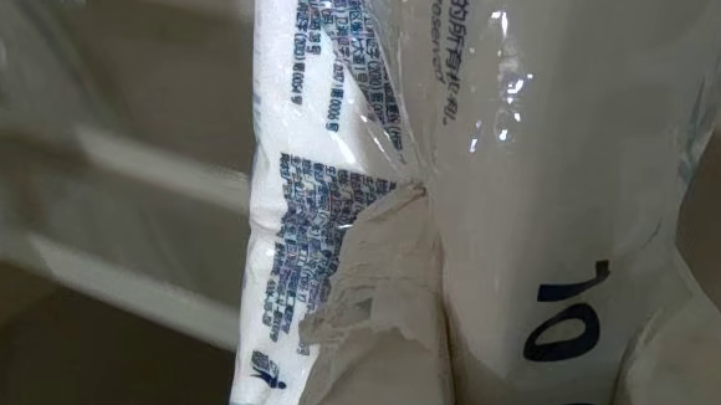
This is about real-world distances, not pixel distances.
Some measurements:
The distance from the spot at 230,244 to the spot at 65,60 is 18.9 centimetres.
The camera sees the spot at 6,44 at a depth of 46.5 centimetres.
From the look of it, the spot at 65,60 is 45.0 centimetres from the camera.
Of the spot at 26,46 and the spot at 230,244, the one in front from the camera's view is the spot at 230,244.
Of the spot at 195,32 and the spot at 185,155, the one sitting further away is the spot at 195,32.
